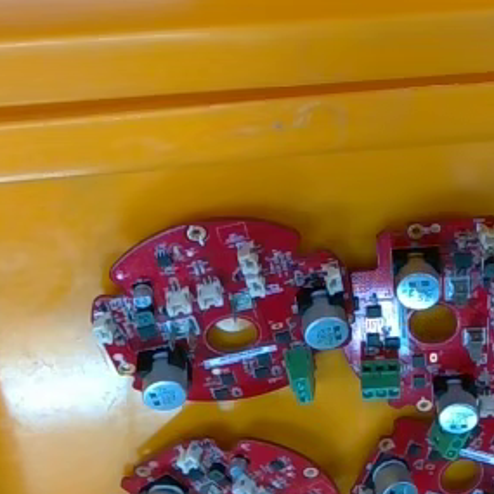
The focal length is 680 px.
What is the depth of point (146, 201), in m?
0.23
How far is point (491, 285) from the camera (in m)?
0.25
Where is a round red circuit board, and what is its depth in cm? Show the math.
Position in the image: (191, 290)
Opposite edges: (92, 307), (350, 311)
Size in pixels = sqrt((350 - 92)**2 + (311 - 307)**2) = 258 px
Physical size ~ 9.0 cm
Distance from the camera = focal length * physical size / size in pixels = 680 * 9.0 / 258 = 23.7 cm
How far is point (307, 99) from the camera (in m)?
0.16
